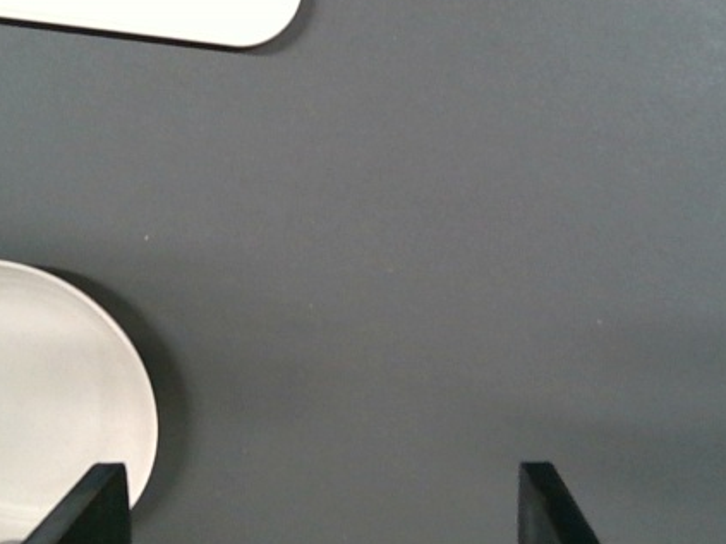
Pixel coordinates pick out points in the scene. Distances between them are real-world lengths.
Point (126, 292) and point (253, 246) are 0.09 meters apart.
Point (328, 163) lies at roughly 0.39 meters from the camera.
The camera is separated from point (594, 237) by 0.40 meters.
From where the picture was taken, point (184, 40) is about 0.38 meters away.
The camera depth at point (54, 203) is 0.41 meters.
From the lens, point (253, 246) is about 0.41 meters away.
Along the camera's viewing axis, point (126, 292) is 0.42 meters out.
